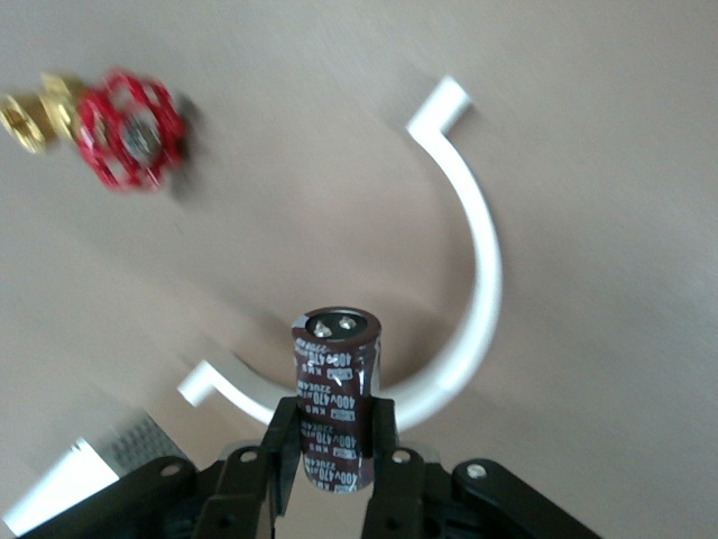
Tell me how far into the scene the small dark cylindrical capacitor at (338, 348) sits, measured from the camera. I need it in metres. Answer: Around 0.136 metres.
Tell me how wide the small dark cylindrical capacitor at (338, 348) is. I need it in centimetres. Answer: Maybe 2.4 centimetres.
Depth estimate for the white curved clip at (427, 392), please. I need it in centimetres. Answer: Maybe 20.3 centimetres.
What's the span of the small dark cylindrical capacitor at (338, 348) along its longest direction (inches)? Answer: Probably 2.5 inches.
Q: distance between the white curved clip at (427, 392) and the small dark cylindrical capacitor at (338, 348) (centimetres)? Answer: My estimate is 8.3 centimetres.
